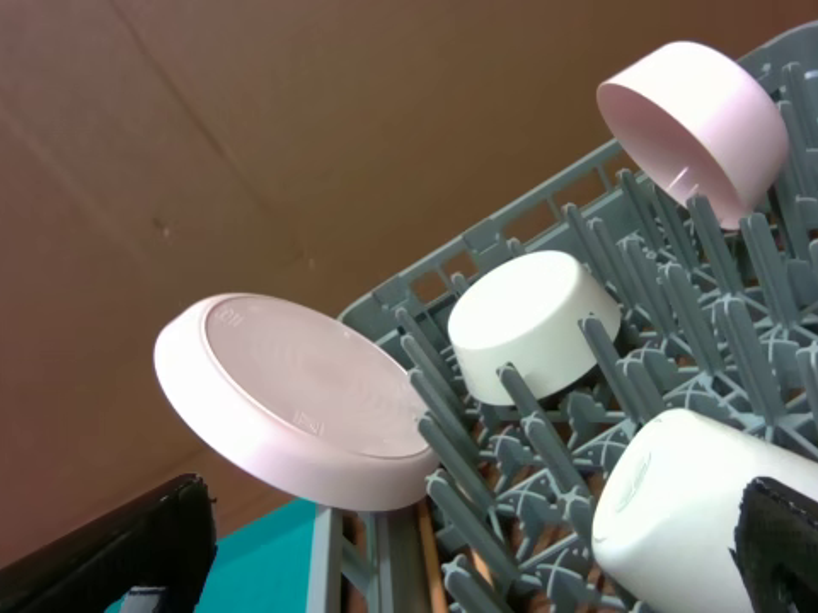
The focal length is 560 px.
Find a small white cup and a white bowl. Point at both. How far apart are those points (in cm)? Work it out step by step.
Small white cup: pixel (689, 111), depth ≈ 27.8 cm
White bowl: pixel (287, 390), depth ≈ 29.3 cm
Gap across the image ≈ 25.2 cm
Depth gap = 29.3 - 27.8 = 1.5 cm
Straight-line distance = √(gap across the image² + depth gap²) = √(25.2² + 1.5²) = 25.2 cm
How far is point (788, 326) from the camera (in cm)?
32.5
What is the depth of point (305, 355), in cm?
33.9
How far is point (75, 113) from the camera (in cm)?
51.9
